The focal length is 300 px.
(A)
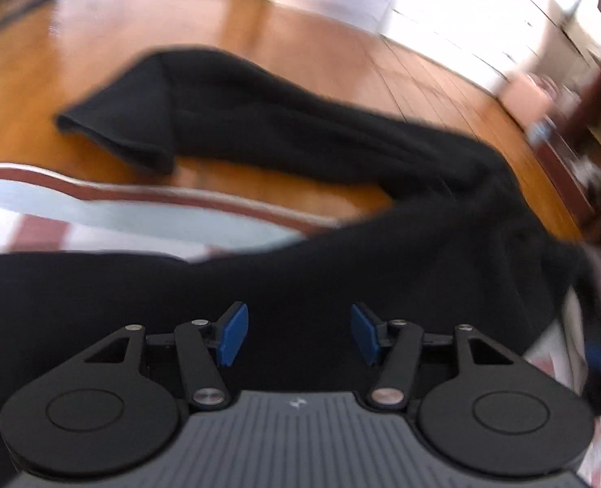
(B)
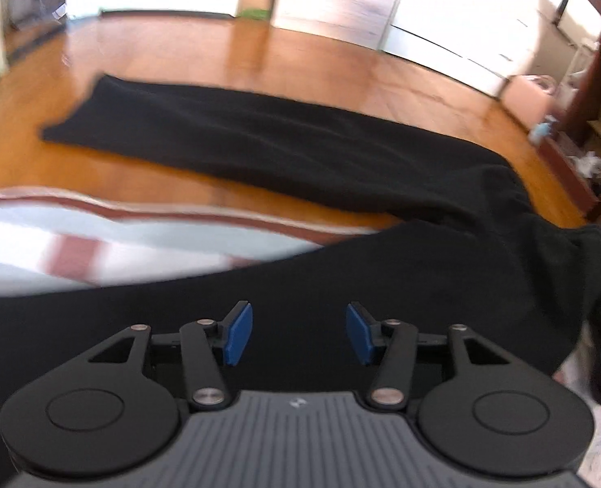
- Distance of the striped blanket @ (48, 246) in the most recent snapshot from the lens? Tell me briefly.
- Roughly 275 mm.
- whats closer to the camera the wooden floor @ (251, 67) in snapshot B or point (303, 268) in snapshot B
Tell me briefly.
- Pretty sure it's point (303, 268) in snapshot B.
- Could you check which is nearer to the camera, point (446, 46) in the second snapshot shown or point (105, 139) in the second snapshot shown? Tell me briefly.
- The nearer one is point (105, 139) in the second snapshot shown.
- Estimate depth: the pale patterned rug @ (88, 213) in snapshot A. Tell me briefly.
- It's about 230 mm away.
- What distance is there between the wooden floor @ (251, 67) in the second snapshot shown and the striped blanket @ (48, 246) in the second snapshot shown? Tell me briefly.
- Around 626 mm, point to point.
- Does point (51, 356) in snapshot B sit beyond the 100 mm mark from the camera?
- yes
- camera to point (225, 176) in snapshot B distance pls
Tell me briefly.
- Estimated at 405 mm.
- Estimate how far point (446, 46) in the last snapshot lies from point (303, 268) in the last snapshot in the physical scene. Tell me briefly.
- approx 1354 mm
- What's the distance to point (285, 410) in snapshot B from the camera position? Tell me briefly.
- I'd say 60 mm.
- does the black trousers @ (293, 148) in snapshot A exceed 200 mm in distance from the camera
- yes
